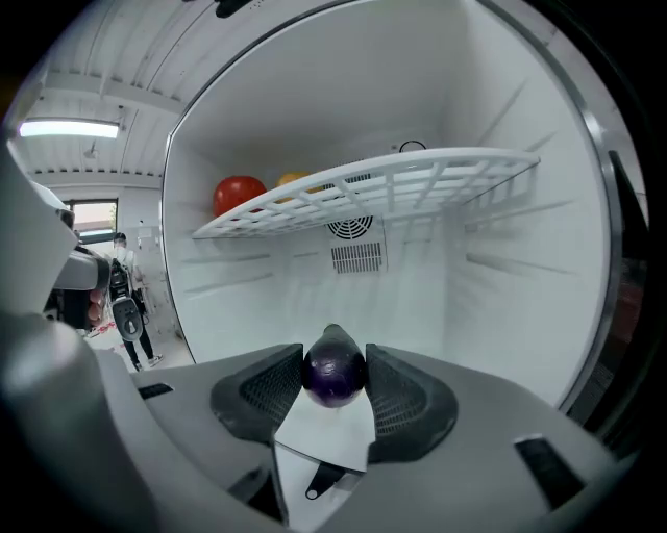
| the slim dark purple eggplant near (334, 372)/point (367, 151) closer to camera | the slim dark purple eggplant near (334, 372) |
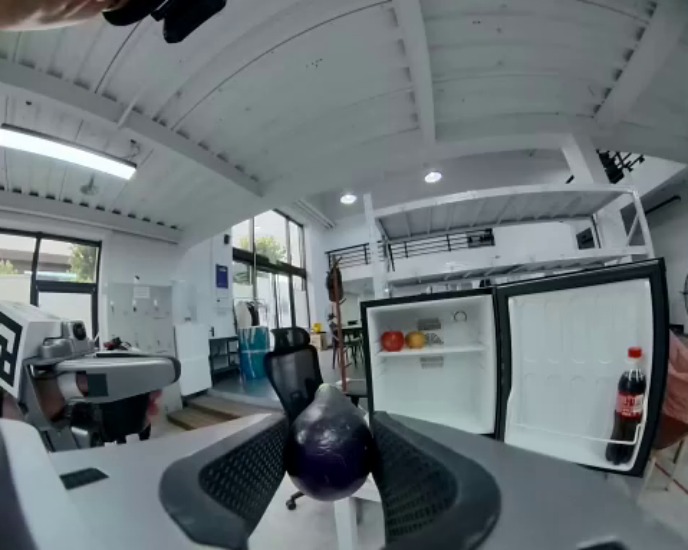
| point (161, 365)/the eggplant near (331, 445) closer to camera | the eggplant near (331, 445) |
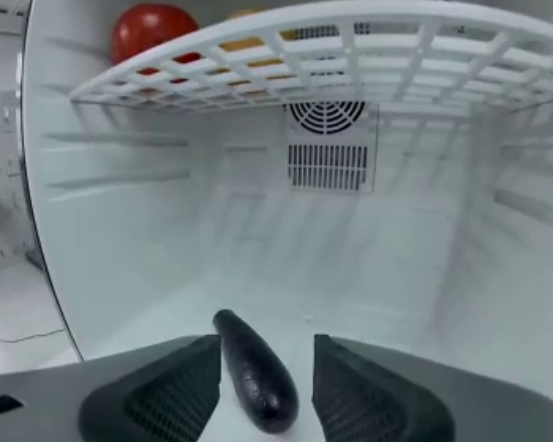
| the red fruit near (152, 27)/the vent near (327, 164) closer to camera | the red fruit |
